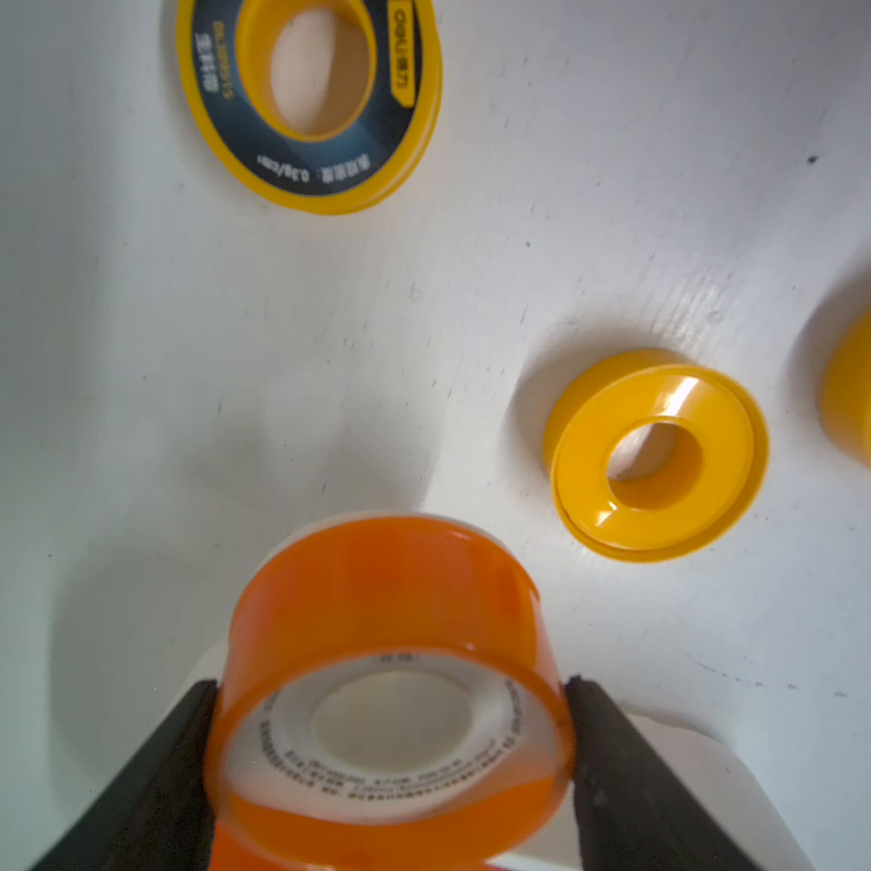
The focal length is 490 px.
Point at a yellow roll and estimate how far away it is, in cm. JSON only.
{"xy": [649, 518], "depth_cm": 13.8}
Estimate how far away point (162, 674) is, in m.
0.192
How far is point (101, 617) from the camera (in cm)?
18.2
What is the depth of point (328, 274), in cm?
13.1
